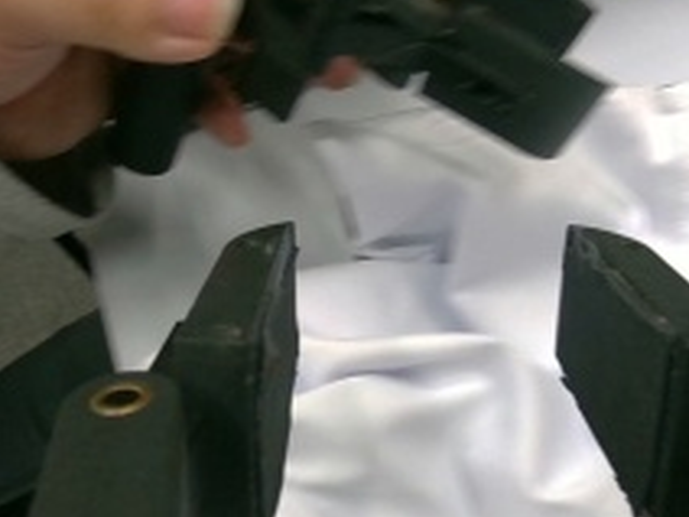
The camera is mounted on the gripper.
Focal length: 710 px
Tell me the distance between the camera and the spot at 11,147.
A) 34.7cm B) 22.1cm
B

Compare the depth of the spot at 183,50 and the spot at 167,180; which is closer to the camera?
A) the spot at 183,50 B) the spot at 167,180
A

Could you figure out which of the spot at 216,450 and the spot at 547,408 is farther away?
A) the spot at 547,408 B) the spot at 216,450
A

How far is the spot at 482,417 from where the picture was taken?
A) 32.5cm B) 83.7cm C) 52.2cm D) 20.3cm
D

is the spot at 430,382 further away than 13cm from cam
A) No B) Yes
B

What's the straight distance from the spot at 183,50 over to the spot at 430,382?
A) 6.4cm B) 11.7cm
B

